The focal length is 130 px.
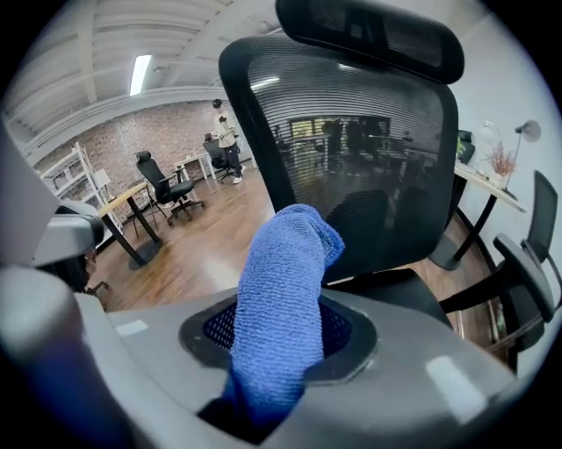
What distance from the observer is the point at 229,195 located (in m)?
2.268

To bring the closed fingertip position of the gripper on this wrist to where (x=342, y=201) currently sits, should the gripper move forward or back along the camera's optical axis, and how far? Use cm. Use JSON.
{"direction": "forward", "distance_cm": 8.5}

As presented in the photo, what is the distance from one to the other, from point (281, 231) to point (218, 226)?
5.282ft

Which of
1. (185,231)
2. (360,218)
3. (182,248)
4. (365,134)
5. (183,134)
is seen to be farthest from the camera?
(183,134)

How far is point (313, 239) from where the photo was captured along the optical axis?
0.265ft

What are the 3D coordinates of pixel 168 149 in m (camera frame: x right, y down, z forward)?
(-2.806, -1.832, 2.564)

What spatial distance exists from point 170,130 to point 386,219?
438.9 centimetres

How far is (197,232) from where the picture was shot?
1.470 metres

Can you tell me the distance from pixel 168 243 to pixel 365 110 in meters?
1.998

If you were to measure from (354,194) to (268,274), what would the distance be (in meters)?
0.189

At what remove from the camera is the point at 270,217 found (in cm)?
153.7

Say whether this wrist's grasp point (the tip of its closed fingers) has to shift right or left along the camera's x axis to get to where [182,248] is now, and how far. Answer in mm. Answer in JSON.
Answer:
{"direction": "left", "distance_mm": 1058}

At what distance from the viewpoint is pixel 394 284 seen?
31.6 centimetres

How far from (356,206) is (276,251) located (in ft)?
0.597

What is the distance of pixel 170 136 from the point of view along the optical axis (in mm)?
2510

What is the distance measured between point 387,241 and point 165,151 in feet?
13.897

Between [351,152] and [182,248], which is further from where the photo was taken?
[182,248]

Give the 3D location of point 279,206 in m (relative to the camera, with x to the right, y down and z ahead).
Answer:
(0.003, -0.021, 0.194)

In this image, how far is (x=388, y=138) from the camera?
15.2cm

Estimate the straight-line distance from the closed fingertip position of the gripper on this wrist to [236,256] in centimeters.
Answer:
109.8

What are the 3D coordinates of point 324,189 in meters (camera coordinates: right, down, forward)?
(0.068, -0.046, 0.185)

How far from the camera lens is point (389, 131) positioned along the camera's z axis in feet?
0.480

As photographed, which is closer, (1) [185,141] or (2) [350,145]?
(2) [350,145]

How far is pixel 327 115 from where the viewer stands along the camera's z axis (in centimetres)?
14.6

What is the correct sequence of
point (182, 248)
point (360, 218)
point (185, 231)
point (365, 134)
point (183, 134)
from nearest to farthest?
point (365, 134)
point (360, 218)
point (182, 248)
point (185, 231)
point (183, 134)

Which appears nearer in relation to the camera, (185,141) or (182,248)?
(182,248)

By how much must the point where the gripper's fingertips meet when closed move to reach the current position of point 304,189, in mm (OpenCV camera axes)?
(45, -98, 78)
